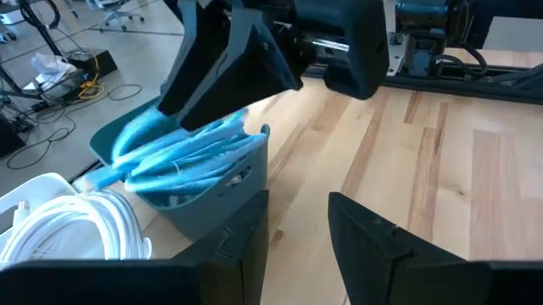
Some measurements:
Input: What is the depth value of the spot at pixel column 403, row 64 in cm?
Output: 44.7 centimeters
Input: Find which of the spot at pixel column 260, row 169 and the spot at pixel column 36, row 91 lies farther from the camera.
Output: the spot at pixel column 36, row 91
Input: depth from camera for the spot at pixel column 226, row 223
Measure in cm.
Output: 7.8 centimeters
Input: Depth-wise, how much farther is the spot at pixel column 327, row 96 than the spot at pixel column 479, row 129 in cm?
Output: 11.0 centimeters
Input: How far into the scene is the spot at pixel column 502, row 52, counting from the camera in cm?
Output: 49.7 centimeters
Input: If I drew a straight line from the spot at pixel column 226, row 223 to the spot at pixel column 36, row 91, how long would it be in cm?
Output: 348.1 centimeters
